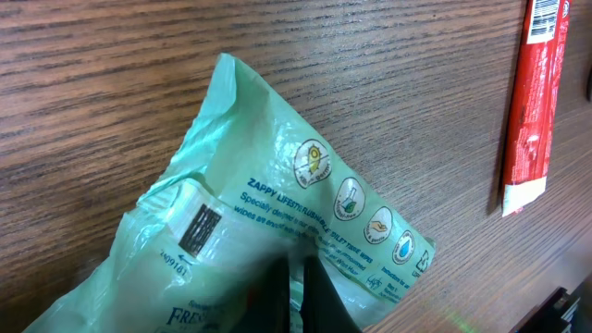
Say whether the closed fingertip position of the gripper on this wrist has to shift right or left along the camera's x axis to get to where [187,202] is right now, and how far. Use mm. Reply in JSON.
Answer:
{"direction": "left", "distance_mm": 26}

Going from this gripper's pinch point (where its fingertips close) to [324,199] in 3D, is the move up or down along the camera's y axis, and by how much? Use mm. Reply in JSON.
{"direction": "up", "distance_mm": 25}

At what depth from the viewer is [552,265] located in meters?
0.336

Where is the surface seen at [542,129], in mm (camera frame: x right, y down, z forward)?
(141, -21, 170)

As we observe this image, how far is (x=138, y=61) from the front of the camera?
0.071 meters

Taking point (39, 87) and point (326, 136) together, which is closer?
point (39, 87)

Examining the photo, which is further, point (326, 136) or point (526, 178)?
point (526, 178)

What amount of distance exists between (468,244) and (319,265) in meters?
0.159

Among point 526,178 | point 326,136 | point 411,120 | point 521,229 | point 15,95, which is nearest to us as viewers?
point 15,95

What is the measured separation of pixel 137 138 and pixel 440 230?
0.538ft

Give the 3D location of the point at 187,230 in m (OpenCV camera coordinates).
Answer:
(-0.027, 0.015, 0.073)

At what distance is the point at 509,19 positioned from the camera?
0.467 feet

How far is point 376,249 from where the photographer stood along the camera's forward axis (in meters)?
0.101

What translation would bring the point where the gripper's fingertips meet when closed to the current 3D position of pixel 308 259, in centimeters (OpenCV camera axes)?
(0.4, -0.6, -0.6)

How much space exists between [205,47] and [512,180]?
192 millimetres

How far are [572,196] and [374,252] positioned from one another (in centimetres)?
30.1

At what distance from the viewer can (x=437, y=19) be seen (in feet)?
0.387

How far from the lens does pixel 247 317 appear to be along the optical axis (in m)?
0.060

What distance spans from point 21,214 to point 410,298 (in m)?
0.187

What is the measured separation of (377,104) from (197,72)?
6.8cm

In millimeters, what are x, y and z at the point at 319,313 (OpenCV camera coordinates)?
(5, 30, 61)

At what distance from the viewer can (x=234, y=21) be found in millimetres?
80

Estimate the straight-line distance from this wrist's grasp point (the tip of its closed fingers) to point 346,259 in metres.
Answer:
0.018

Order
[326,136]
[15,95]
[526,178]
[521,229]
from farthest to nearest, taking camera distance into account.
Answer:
[521,229], [526,178], [326,136], [15,95]

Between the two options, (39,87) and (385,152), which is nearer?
(39,87)

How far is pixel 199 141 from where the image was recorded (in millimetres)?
77

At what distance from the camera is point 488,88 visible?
0.152m
